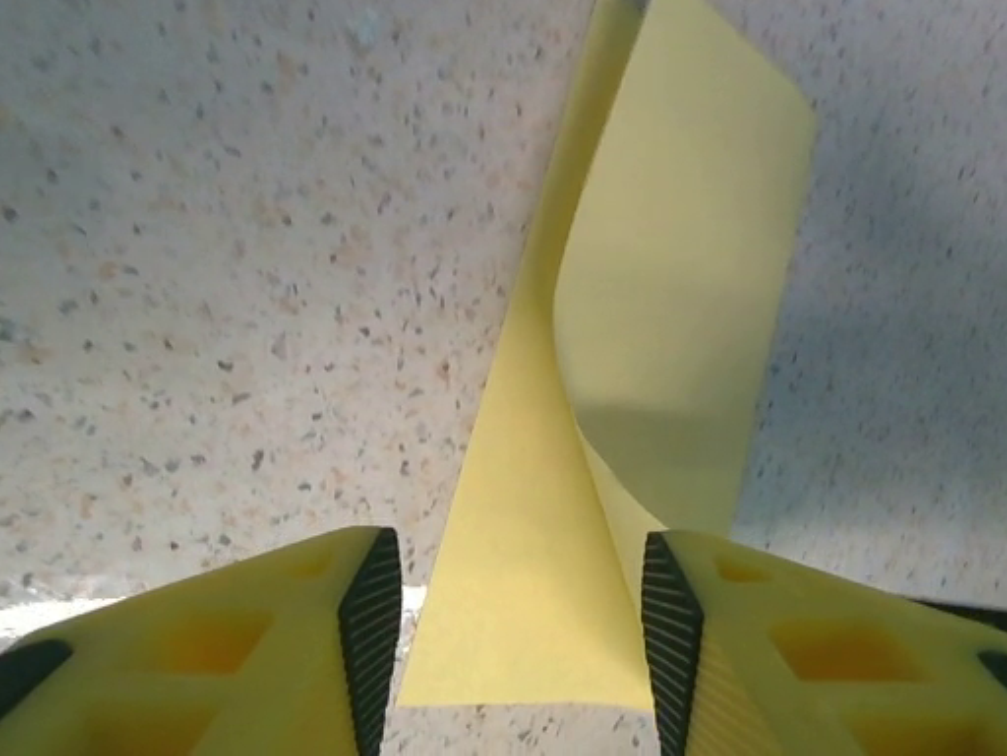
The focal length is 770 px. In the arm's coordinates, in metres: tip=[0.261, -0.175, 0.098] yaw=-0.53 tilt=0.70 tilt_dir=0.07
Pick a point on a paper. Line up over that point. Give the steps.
Paper: at (618, 402)
Going straight down, the gripper lands at: (289, 406)
Gap right in the image ~ 0.093 m
Gap up in the image ~ -0.013 m
Image right, in the arm's axes = (cos(yaw), sin(yaw)) = (cos(-0.53), sin(-0.53)) = (0.863, -0.506)
Image up, in the arm's axes = (-sin(yaw), cos(yaw)) = (0.506, 0.863)
Move = gap right * image right + gap up * image up = 0.093 * (0.863, -0.506) + (-0.013) * (0.506, 0.863) = (0.074, -0.058) m
New position = tip + move = (0.261, -0.175) + (0.074, -0.058) = (0.335, -0.233) m
Length of the move = sqrt(0.074**2 + (-0.058)**2) = 0.094 m
Lined up before the move (within 0.02 m)? 0.094 >= 0.02, so no
